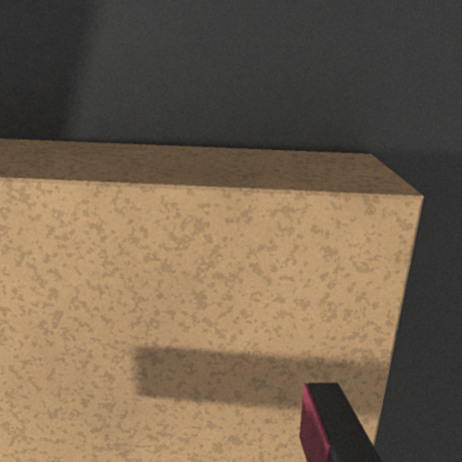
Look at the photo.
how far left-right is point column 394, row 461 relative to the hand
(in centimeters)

Right by 9.5 centimeters.

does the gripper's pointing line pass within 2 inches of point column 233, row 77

No.

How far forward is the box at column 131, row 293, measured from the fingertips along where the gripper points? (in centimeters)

About 2.0 centimeters.

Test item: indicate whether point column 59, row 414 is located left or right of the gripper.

Left.

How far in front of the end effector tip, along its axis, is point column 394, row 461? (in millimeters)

About 62 millimeters.

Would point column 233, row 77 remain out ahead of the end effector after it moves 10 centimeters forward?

No.

